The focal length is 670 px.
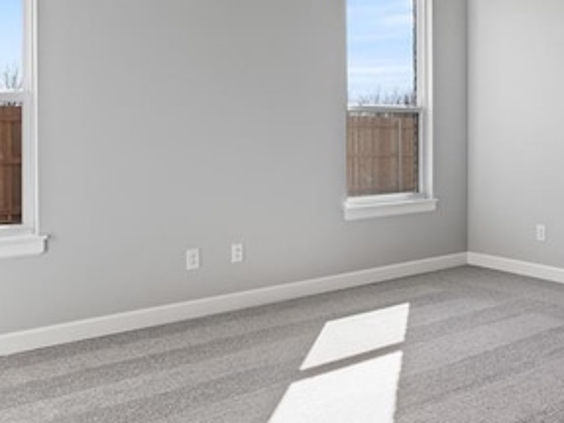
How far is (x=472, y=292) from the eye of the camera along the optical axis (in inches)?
182

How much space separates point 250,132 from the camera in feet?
14.4

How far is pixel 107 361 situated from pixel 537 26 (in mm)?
3702

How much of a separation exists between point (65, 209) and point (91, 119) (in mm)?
501

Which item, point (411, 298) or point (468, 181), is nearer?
point (411, 298)

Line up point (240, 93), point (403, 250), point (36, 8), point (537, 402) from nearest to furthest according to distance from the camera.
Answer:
point (537, 402) → point (36, 8) → point (240, 93) → point (403, 250)

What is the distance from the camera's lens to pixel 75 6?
3.71 m

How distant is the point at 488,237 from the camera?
539 centimetres

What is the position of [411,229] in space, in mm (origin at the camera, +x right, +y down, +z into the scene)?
(1028, 137, 5218)

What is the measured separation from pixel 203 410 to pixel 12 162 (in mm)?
1728

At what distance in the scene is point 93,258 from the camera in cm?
392

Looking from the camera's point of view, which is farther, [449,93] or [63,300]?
[449,93]

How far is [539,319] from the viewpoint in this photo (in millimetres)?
3908

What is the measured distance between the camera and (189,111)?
412cm

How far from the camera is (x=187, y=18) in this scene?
4042 millimetres

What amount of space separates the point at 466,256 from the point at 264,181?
82.0 inches

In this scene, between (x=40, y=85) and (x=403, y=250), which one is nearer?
(x=40, y=85)

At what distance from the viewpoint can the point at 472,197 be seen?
18.0 ft

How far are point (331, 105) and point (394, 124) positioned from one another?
724mm

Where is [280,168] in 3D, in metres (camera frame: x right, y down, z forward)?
(0.00, -0.30, 4.53)

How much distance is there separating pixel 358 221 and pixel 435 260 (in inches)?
34.0

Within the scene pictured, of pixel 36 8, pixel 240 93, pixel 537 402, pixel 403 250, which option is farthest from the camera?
pixel 403 250
